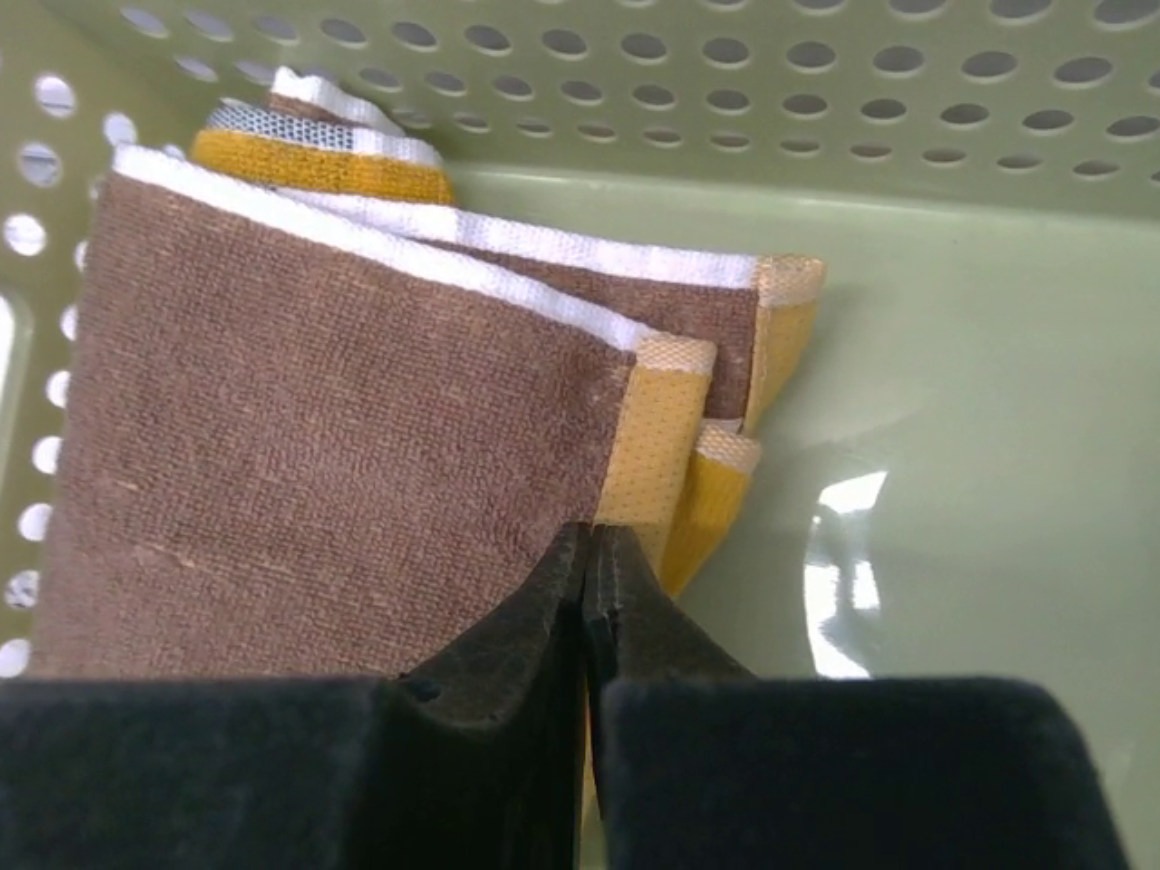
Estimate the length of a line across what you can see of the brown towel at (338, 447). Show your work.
True size ≈ 12.4 cm
Opposite edges: (67, 408), (677, 496)
Size in the image = √((677 - 67)² + (496 - 408)²) = 616 px
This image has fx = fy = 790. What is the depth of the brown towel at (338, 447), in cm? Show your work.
Depth = focal length × true size / size in the image = 790 × 12.4 / 616 = 15.9 cm
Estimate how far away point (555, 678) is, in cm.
7.7
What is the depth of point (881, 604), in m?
0.17
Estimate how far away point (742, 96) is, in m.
0.15
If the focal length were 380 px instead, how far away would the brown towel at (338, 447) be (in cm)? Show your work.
Depth = focal length × true size / size in the image = 380 × 12.4 / 616 = 7.6 cm
